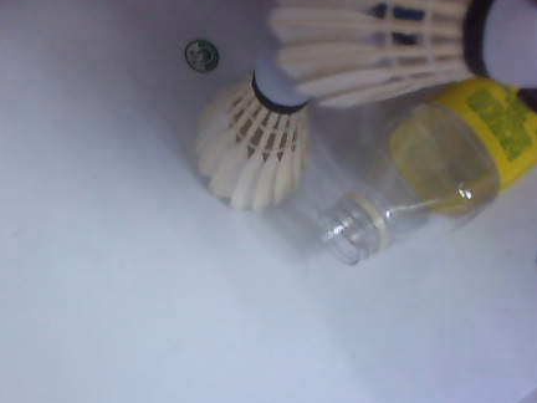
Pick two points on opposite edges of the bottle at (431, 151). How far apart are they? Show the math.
Physical span ≈ 5.6 cm
Edges: (404, 117), (478, 210)
Apparent span = sqrt((478 - 404)^2 + (210 - 117)^2) = 119 px
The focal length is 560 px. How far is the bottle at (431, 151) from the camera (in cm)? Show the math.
Distance = focal length * physical span / apparent span = 560 * 5.6 / 119 = 26.4 cm
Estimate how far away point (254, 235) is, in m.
0.284
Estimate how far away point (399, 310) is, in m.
0.289
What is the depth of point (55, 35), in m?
0.289
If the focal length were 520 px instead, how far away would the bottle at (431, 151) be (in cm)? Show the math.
Distance = focal length * physical span / apparent span = 520 * 5.6 / 119 = 24.5 cm
